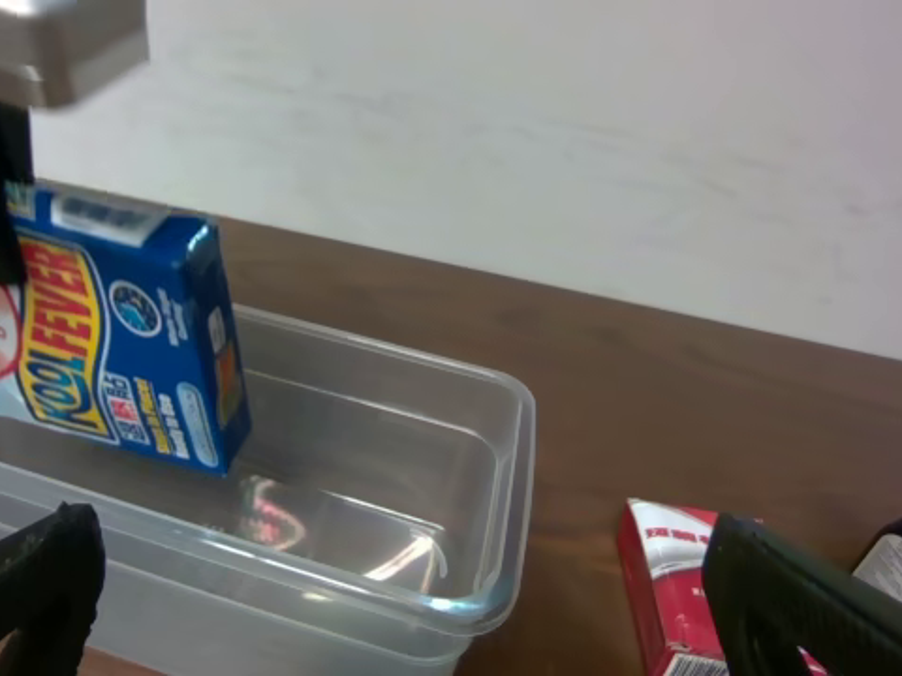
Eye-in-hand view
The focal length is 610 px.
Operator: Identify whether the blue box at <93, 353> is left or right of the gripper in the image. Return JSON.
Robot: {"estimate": "left"}
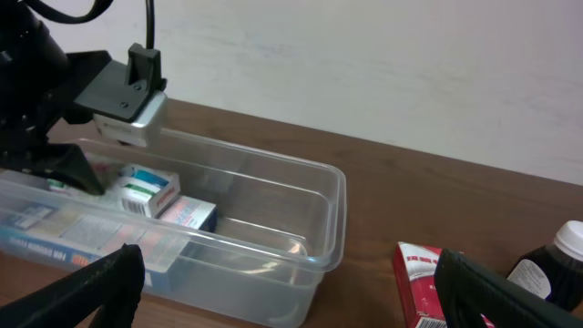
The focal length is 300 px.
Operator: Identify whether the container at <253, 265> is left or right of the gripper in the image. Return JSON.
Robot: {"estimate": "left"}
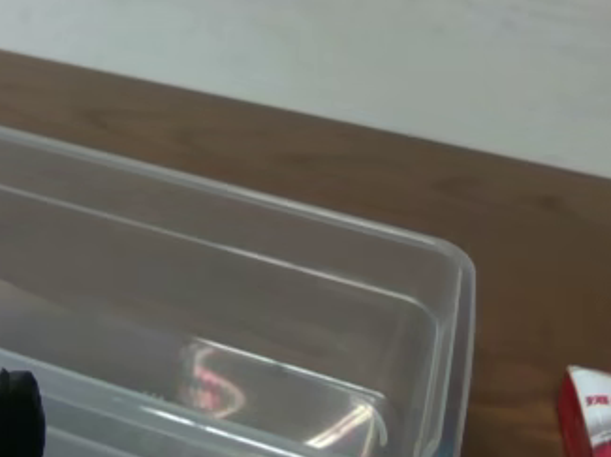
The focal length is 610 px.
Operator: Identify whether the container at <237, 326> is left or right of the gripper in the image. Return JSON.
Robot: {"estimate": "left"}
